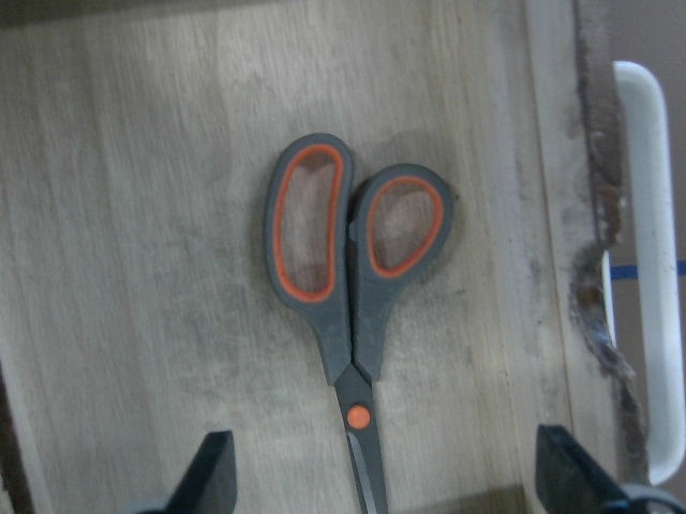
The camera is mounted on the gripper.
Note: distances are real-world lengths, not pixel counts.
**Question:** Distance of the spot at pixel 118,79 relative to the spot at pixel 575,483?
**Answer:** 21.0 cm.

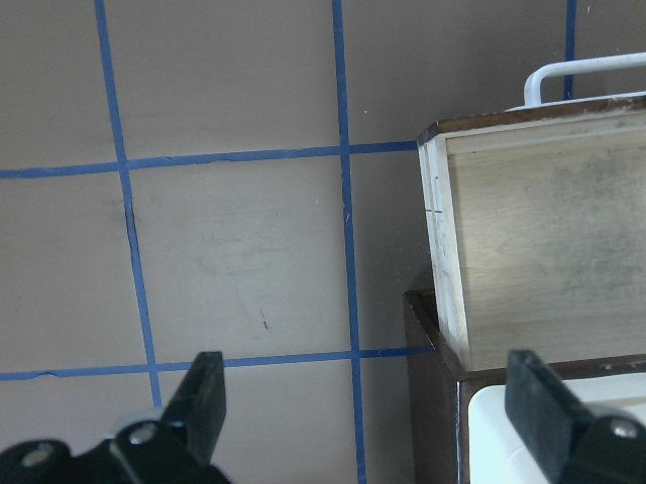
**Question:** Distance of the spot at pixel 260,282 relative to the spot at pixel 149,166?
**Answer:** 17.4 cm.

